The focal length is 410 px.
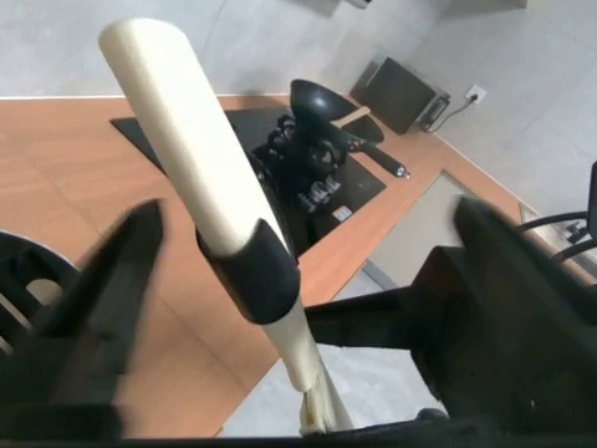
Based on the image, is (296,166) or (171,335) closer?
(171,335)

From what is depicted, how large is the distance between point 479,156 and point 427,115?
289 mm

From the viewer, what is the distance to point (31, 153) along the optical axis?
55.1cm

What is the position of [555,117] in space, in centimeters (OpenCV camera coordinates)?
(101.5, -42.1, 161.2)

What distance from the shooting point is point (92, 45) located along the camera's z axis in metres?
0.68

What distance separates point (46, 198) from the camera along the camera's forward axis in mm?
509

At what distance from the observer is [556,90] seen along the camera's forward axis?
5.206 ft

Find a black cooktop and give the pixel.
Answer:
(245, 131)

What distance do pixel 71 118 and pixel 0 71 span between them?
4.57 inches

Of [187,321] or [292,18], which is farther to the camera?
[292,18]

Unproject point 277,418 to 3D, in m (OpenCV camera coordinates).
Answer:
(-0.075, 0.705, 1.433)

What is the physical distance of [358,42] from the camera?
1.44m

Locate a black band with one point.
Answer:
(253, 266)

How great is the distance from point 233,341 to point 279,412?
3.516ft

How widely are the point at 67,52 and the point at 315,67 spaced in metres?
0.86

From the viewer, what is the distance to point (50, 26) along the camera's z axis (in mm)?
604

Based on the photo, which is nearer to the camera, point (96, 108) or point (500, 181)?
point (96, 108)

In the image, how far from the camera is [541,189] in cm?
169.5

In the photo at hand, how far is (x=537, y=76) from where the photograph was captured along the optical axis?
160.7 cm
